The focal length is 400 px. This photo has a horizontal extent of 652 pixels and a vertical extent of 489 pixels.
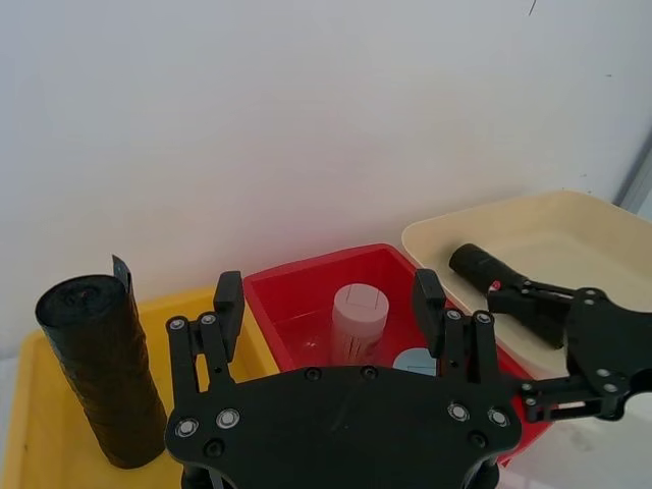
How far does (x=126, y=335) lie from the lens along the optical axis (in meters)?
0.234

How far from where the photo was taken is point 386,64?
15.42 inches

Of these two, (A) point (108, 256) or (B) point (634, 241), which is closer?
(A) point (108, 256)

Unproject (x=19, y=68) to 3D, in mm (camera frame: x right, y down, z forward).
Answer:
(-205, -113, 264)

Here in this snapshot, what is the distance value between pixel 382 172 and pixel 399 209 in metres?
0.064

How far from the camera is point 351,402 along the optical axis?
11.0cm

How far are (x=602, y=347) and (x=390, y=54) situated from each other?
304mm

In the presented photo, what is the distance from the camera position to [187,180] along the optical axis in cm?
36.2

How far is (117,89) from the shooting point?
0.298m

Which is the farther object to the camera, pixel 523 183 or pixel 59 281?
pixel 523 183

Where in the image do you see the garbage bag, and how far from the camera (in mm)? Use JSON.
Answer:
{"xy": [489, 273], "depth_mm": 458}

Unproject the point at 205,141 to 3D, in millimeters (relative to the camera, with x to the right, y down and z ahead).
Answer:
(-107, -85, 350)

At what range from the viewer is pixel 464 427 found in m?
0.103

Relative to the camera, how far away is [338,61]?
367 millimetres

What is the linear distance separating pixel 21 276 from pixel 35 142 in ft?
0.409

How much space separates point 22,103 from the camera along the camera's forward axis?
0.905 feet

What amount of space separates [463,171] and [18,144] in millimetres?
461

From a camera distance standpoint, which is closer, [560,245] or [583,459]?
[583,459]
